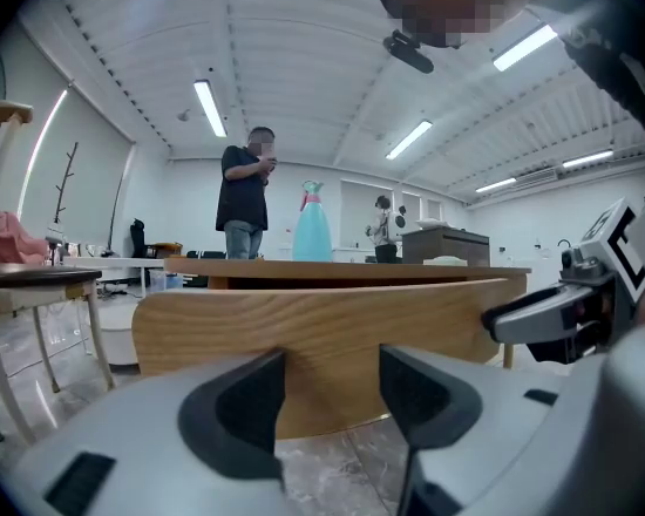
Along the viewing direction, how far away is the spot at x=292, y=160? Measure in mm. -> 3498 millimetres
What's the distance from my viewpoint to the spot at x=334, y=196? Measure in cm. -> 389.9 centimetres
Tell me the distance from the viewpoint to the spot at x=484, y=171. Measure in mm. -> 3112 millimetres
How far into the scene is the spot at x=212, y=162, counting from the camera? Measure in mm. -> 3230 millimetres
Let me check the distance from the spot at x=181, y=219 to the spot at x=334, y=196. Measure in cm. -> 330.8 centimetres
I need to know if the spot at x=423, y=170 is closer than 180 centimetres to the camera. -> no
